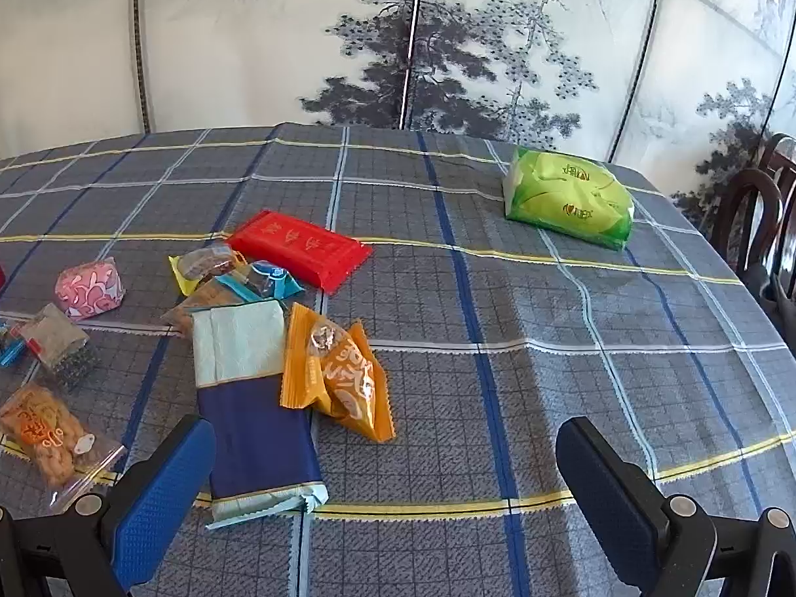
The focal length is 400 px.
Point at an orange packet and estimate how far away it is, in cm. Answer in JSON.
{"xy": [333, 372], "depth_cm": 19.9}
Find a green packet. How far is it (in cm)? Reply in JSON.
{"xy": [570, 194], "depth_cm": 35.9}
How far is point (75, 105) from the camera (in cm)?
57.4
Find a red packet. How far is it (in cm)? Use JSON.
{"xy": [318, 257], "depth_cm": 29.7}
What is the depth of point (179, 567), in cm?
14.1
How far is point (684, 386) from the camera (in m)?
0.248
